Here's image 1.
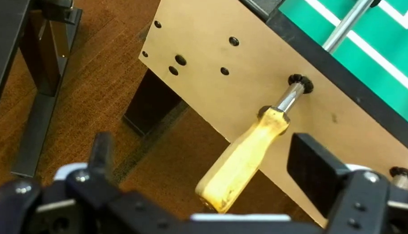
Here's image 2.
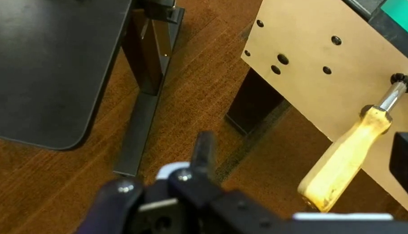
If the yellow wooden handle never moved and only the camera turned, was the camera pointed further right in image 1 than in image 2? yes
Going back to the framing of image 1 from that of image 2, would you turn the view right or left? right
